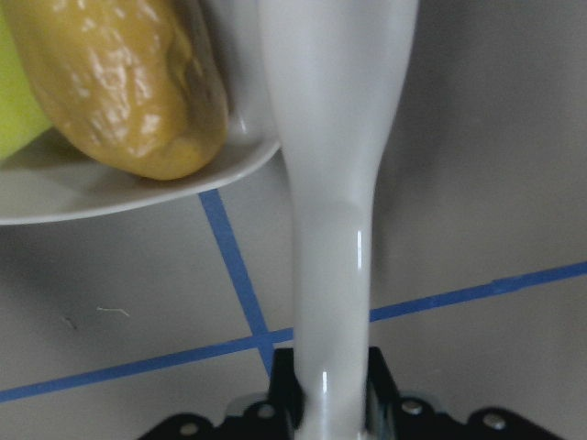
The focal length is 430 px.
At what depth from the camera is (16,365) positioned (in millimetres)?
248

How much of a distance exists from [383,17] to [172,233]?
5.83 inches

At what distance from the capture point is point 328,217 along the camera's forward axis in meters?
0.12

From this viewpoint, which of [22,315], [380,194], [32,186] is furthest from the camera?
[22,315]

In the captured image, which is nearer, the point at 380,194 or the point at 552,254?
the point at 380,194

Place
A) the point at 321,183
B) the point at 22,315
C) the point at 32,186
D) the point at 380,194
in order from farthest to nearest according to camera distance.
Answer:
the point at 22,315
the point at 380,194
the point at 32,186
the point at 321,183

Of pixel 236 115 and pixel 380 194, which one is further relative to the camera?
pixel 380 194

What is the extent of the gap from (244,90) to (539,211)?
16.1 centimetres

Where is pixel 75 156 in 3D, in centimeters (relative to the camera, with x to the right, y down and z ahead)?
(-9.0, -2.7, 17.4)

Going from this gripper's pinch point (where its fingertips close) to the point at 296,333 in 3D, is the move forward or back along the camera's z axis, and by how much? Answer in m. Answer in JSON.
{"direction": "back", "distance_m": 0.029}

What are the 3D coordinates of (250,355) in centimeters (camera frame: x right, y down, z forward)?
(-2.6, 8.0, 25.6)

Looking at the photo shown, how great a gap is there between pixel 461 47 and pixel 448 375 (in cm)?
20.0

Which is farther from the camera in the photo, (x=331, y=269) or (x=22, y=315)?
(x=22, y=315)

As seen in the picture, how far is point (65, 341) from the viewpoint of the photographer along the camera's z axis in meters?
0.24

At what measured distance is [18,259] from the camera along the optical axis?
0.704 feet

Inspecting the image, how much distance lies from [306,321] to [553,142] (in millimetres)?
154

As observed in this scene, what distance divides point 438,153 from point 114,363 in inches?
8.51

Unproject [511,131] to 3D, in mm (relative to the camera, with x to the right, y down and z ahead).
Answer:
(100, -42, 196)

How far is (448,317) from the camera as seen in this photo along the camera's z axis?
25.0 cm

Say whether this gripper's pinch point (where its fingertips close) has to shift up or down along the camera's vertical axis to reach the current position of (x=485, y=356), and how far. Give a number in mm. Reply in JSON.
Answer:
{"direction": "down", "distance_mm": 27}

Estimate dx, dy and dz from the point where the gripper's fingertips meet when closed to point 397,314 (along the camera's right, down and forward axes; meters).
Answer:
(0.047, -0.004, 0.086)

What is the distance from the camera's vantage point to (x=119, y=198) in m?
0.16

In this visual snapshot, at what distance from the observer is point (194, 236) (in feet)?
0.70

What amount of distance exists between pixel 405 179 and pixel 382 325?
0.306ft

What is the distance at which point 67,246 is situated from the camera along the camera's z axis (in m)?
0.21

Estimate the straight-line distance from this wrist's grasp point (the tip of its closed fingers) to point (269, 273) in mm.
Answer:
78

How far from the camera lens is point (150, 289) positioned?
0.23m
